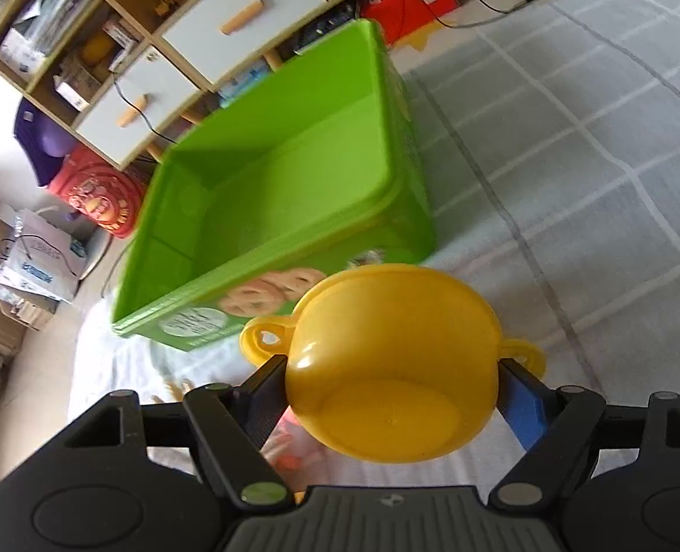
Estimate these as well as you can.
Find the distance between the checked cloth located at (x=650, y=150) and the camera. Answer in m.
Around 0.184 m
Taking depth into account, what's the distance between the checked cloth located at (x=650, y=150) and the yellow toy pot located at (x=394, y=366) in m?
Around 0.192 m
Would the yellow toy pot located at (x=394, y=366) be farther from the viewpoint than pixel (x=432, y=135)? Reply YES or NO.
NO
